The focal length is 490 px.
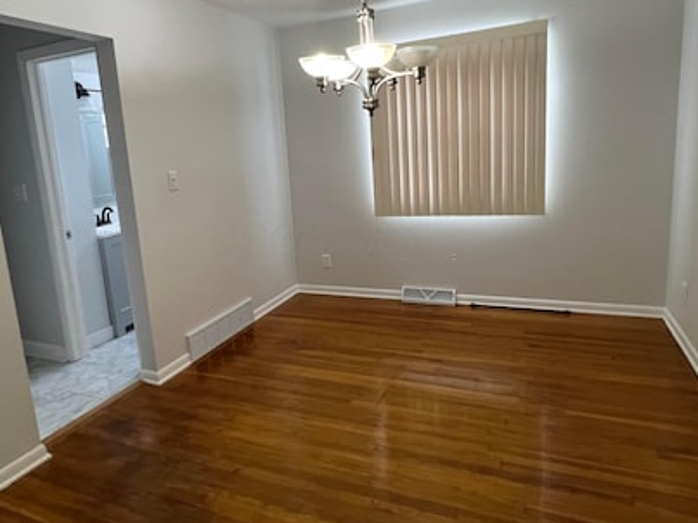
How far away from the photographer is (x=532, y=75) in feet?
11.9

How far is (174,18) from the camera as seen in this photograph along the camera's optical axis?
10.2 ft

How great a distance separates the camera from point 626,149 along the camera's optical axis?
361 cm

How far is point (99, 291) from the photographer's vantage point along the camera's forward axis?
3.81 metres

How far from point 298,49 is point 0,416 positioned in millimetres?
3522

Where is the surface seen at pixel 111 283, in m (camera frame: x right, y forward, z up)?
(-1.92, 3.88, -0.17)

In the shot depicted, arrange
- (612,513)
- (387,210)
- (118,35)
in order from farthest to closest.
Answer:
(387,210), (118,35), (612,513)

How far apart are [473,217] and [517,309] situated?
82 cm

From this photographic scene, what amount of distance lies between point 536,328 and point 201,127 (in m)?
2.83

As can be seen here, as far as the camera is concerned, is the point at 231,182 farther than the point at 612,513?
Yes

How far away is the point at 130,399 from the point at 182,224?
3.77 feet

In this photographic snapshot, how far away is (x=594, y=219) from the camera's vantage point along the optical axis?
3.80 m

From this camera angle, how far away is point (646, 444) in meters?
2.39

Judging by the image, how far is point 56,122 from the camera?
10.7ft

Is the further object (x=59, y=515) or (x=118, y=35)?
(x=118, y=35)

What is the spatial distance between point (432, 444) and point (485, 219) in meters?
2.17

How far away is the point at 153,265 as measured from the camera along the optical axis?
303cm

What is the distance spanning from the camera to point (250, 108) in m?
3.98

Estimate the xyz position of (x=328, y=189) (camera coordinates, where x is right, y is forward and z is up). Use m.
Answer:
(-0.20, 4.51, 0.67)

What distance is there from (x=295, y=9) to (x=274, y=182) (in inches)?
56.6

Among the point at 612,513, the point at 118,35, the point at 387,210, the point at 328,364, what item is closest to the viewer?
the point at 612,513

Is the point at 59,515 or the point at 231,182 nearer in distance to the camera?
the point at 59,515

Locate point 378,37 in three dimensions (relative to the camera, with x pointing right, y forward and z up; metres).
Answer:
(0.24, 4.08, 1.89)
